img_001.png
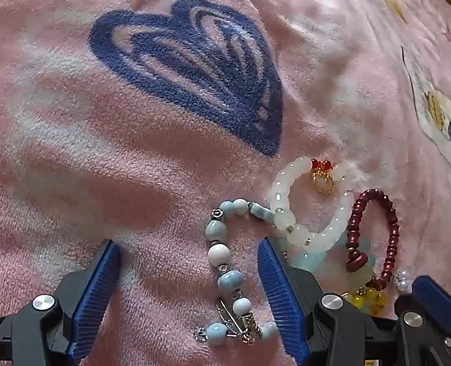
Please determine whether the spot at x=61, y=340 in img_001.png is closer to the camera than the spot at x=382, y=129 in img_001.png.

Yes

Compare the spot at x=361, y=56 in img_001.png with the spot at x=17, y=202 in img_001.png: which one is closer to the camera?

For the spot at x=361, y=56 in img_001.png versus the spot at x=17, y=202 in img_001.png, closer to the camera is the spot at x=17, y=202 in img_001.png.

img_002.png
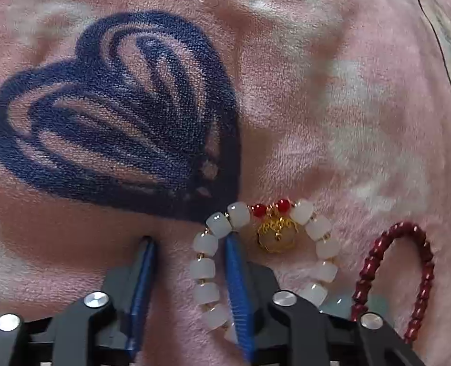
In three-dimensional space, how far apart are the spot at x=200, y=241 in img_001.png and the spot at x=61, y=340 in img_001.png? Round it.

The distance from the spot at x=200, y=241 in img_001.png to the spot at x=61, y=340 in img_001.png is 8 cm.

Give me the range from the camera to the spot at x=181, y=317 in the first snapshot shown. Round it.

The distance from the camera to the spot at x=181, y=317 in the first snapshot shown is 11 cm.

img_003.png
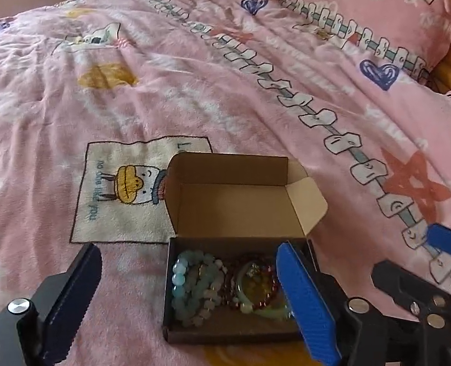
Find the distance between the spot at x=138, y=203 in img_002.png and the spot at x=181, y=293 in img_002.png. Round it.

The estimated distance from the spot at x=181, y=293 in img_002.png to the spot at x=138, y=203 in img_002.png is 4 cm.

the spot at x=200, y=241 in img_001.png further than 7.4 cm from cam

Yes

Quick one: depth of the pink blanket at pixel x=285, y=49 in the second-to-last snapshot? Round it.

The distance from the camera to the pink blanket at pixel x=285, y=49 in the second-to-last snapshot is 14 cm.

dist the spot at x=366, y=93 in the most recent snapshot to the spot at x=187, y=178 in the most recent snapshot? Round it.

The spot at x=366, y=93 in the most recent snapshot and the spot at x=187, y=178 in the most recent snapshot sit about 46 cm from each other.

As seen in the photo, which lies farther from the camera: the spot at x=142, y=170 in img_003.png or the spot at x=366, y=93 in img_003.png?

Out of the spot at x=142, y=170 in img_003.png and the spot at x=366, y=93 in img_003.png, the one further from the camera is the spot at x=366, y=93 in img_003.png.

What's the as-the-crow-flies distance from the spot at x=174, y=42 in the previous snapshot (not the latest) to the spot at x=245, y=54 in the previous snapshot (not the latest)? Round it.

Going straight from the spot at x=174, y=42 in the previous snapshot (not the latest) to the spot at x=245, y=54 in the previous snapshot (not the latest) covers 4 cm.

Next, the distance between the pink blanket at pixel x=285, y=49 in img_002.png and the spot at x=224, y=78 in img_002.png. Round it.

The distance of the pink blanket at pixel x=285, y=49 in img_002.png from the spot at x=224, y=78 in img_002.png is about 4 cm.

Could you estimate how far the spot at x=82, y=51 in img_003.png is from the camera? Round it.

The camera depth at the spot at x=82, y=51 in img_003.png is 62 cm.

